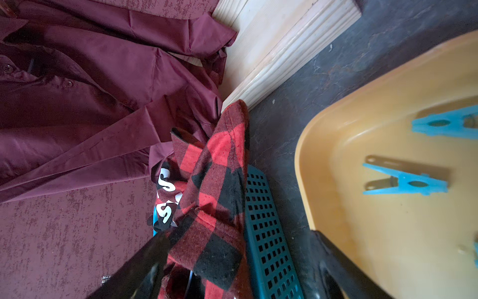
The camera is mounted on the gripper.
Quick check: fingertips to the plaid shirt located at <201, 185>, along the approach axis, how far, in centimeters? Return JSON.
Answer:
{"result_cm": 9.9}
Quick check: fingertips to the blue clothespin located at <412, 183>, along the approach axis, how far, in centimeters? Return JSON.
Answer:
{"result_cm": 5.6}
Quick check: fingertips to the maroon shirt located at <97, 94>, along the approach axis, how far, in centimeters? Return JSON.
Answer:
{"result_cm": 26.8}
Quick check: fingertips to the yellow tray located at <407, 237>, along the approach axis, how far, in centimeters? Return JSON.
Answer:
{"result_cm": 3.8}
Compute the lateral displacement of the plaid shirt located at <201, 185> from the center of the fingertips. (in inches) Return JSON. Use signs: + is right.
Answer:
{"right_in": -1.7}
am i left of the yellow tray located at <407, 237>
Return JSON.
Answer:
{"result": true}
